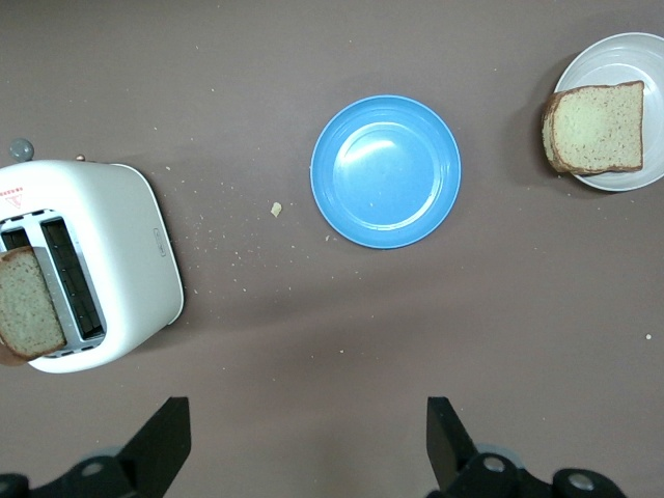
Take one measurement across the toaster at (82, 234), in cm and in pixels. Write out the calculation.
Physical size ≈ 20.9 cm
Opposite edges: (63, 161), (115, 358)
Apparent size = √((115 − 63)² + (358 − 161)²) = 204 px
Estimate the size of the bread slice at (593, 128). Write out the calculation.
Physical size ≈ 10.8 cm
Opposite edges: (593, 86), (593, 172)
Apparent size = 172 − 86 = 86 px
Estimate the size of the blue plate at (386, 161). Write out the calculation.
Physical size ≈ 19.9 cm
Opposite edges: (385, 95), (385, 248)
Apparent size = 248 − 95 = 153 px
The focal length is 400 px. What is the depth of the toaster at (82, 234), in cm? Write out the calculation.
Depth = focal length × physical size / apparent size = 400 × 20.9 / 204 = 41.0 cm
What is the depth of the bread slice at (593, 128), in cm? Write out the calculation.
Depth = focal length × physical size / apparent size = 400 × 10.8 / 86 = 50.2 cm
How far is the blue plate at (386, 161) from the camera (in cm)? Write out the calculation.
Depth = focal length × physical size / apparent size = 400 × 19.9 / 153 = 52.0 cm
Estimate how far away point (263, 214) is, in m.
0.558
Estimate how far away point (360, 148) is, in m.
0.536
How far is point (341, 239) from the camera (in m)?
0.564
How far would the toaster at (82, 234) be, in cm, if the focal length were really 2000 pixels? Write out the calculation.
Depth = focal length × physical size / apparent size = 2000 × 20.9 / 204 = 204.9 cm
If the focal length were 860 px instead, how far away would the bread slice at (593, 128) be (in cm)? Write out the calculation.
Depth = focal length × physical size / apparent size = 860 × 10.8 / 86 = 108.0 cm
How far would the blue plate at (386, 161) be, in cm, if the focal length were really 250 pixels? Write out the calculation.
Depth = focal length × physical size / apparent size = 250 × 19.9 / 153 = 32.5 cm
